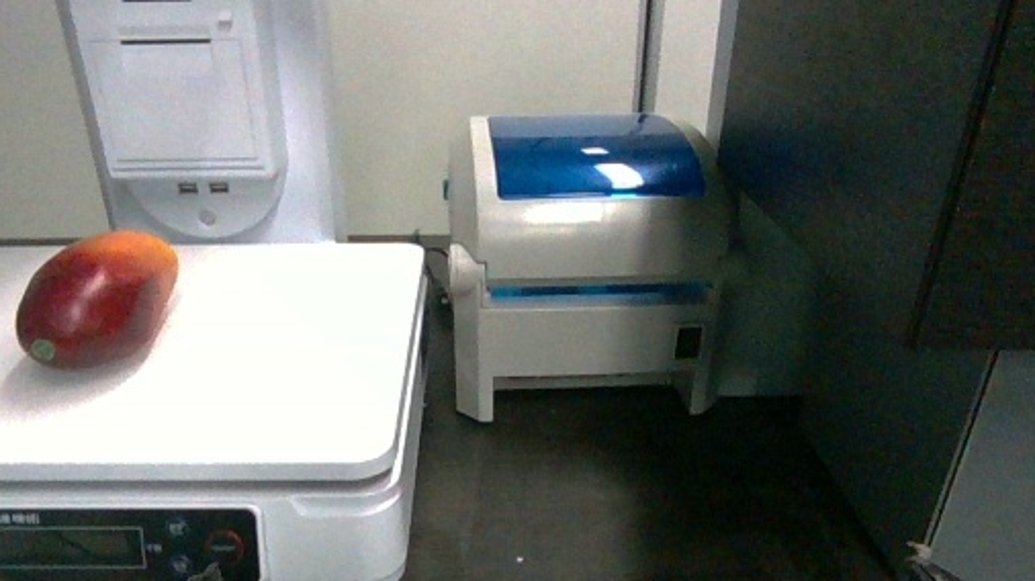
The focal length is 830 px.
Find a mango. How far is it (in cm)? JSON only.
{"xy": [95, 297], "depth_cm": 39.7}
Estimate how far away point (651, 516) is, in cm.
45.6
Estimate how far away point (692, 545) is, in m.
0.43
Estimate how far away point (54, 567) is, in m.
0.36
